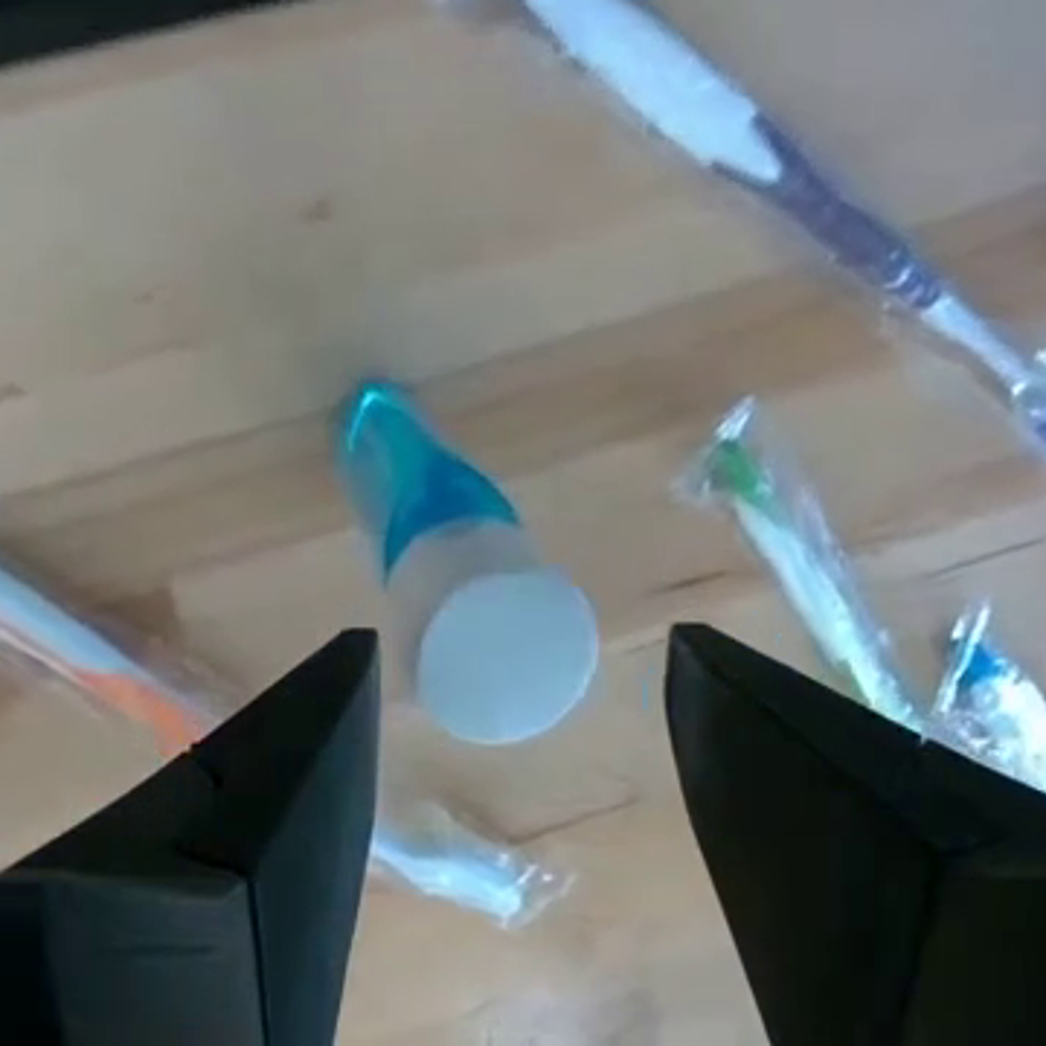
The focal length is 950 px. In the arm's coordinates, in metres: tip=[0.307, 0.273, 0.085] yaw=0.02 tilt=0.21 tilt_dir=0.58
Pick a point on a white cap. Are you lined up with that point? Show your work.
White cap: pixel (504, 666)
Going straight down, the gripper lands at: (537, 665)
Gap right in the image ~ -0.004 m
Gap up in the image ~ 0.000 m
Image right, in the arm's axes = (cos(yaw), sin(yaw)) = (cos(0.02), sin(0.02)) = (1.000, 0.020)
Image up, in the arm's axes = (-sin(yaw), cos(yaw)) = (-0.020, 1.000)
Move = gap right * image right + gap up * image up = -0.004 * (1.000, 0.020) + 0.000 * (-0.020, 1.000) = (-0.004, 0.000) m
New position = tip + move = (0.307, 0.273) + (-0.004, 0.000) = (0.303, 0.273) m
Distance to move = sqrt((-0.004)**2 + 0.000**2) = 0.004 m
Lined up (within 0.02 m)? 0.004 < 0.02, so yes
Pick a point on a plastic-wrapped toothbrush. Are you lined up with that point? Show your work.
Plastic-wrapped toothbrush: pixel (777, 169)
Going straight down, the gripper lands at: (537, 665)
Gap right in the image ~ 0.070 m
Gap up in the image ~ 0.065 m
Image right, in the arm's axes = (cos(yaw), sin(yaw)) = (cos(0.02), sin(0.02)) = (1.000, 0.020)
Image up, in the arm's axes = (-sin(yaw), cos(yaw)) = (-0.020, 1.000)
Move = gap right * image right + gap up * image up = 0.070 * (1.000, 0.020) + 0.065 * (-0.020, 1.000) = (0.069, 0.066) m
New position = tip + move = (0.307, 0.273) + (0.069, 0.066) = (0.376, 0.339) m
Distance to move = sqrt(0.069**2 + 0.066**2) = 0.095 m
Lined up (within 0.02 m)? 0.095 >= 0.02, so no
